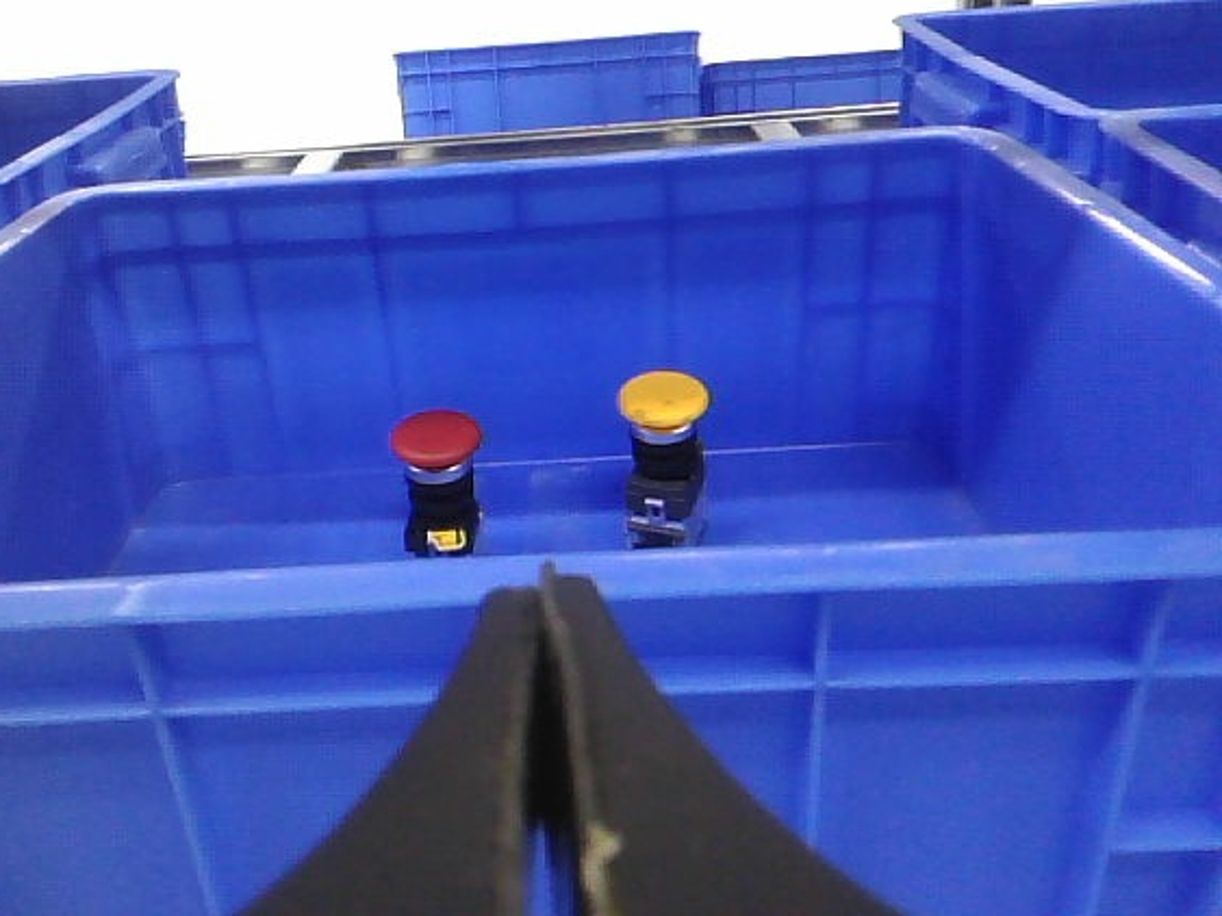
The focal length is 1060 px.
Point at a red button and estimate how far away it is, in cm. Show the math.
Location: (435, 439)
Opposite edges: (391, 449), (482, 431)
Size in pixels = √((482 − 391)² + (449 − 431)²) = 93 px
Real size ≈ 3.8 cm
Distance = focal length × real size / size in pixels = 1060 × 3.8 / 93 = 43.3 cm
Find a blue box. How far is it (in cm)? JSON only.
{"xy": [419, 650], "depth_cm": 21.4}
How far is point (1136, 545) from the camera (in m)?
0.203
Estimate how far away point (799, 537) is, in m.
0.474
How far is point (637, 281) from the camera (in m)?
0.502
